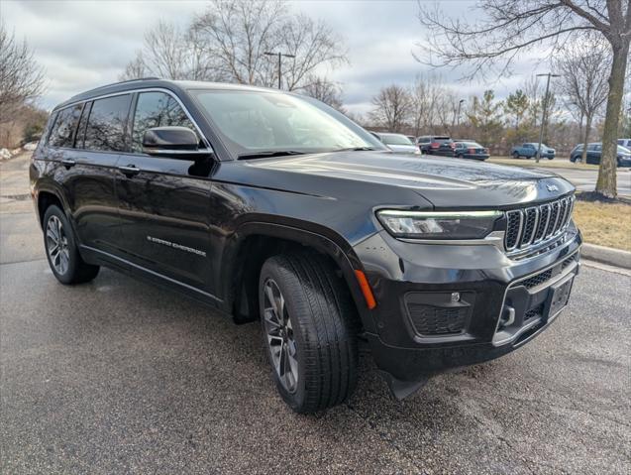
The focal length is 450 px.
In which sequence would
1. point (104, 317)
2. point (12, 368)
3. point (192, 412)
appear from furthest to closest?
point (104, 317), point (12, 368), point (192, 412)

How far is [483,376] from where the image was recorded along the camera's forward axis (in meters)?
2.75

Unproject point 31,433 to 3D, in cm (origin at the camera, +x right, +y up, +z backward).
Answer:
(-143, -98, -226)

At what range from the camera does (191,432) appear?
2.26m

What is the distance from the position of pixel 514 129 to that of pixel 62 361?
53.3 meters

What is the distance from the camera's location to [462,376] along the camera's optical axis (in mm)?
2758

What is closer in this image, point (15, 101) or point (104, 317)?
point (104, 317)

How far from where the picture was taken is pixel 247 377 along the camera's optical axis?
109 inches

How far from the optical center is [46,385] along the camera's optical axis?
2.72 m

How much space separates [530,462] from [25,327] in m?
3.62

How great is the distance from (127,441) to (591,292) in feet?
13.4

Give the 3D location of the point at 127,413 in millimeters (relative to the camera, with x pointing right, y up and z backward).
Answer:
(-1012, -942, -2420)

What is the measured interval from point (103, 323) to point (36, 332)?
1.56 feet

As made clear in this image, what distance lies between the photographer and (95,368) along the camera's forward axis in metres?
2.91

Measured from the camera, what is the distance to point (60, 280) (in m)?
4.60

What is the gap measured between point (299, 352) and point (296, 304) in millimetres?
230

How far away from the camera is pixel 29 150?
33688mm

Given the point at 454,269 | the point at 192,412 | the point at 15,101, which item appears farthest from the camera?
the point at 15,101

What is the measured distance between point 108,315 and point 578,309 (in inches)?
156

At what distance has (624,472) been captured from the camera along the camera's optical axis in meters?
1.96

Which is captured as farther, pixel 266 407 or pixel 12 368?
pixel 12 368

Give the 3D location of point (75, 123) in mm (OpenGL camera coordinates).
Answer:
(-2242, 1066, -4211)

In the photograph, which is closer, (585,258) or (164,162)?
(164,162)
